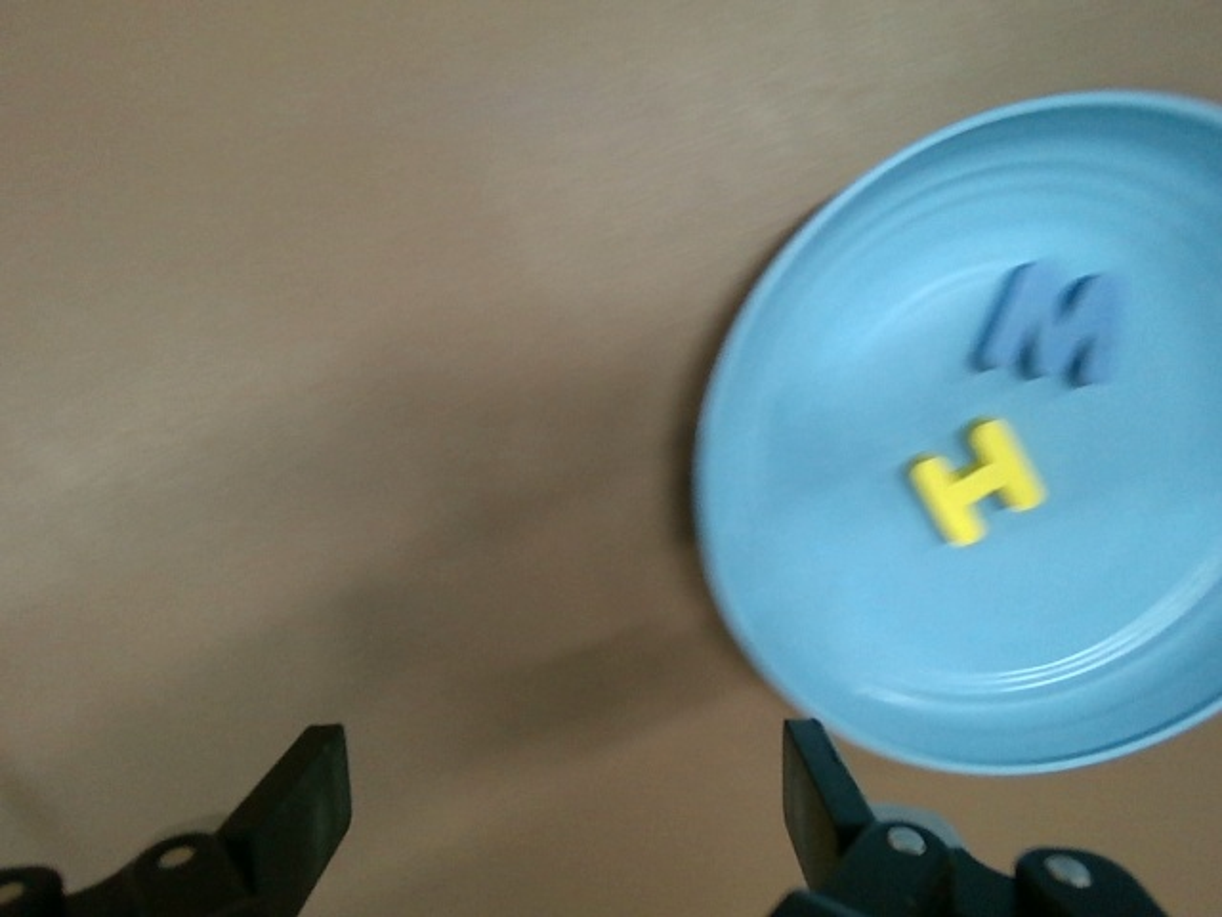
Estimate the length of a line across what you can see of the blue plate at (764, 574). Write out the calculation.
Physical size ≈ 19.0 cm
Edge pixels: (957, 125), (957, 770)
Apparent size = 770 - 125 = 645 px
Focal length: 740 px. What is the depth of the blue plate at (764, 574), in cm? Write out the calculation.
Depth = focal length × physical size / apparent size = 740 × 19.0 / 645 = 21.8 cm
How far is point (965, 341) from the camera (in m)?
0.222
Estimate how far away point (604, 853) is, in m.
0.270
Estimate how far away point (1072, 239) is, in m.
0.213
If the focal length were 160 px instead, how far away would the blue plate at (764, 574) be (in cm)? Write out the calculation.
Depth = focal length × physical size / apparent size = 160 × 19.0 / 645 = 4.7 cm
